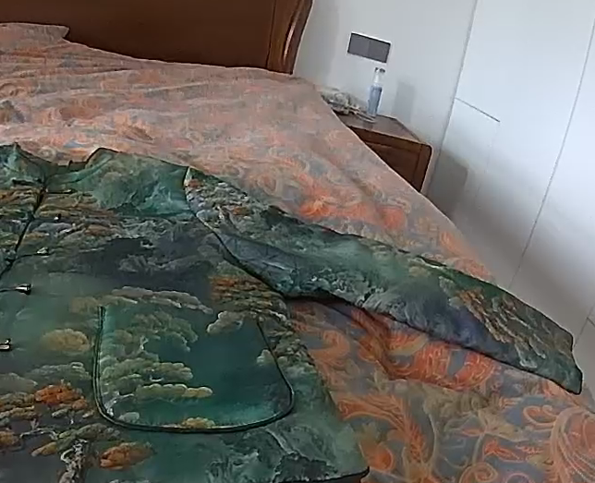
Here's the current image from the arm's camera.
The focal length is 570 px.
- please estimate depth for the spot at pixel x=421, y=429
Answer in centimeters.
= 45.5
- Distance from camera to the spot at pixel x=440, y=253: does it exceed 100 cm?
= no
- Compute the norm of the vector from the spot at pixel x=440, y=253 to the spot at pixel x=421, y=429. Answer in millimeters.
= 362
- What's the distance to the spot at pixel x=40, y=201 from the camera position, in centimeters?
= 65.8
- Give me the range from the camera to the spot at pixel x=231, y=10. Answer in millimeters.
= 2125
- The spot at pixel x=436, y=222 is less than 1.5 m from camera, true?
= yes
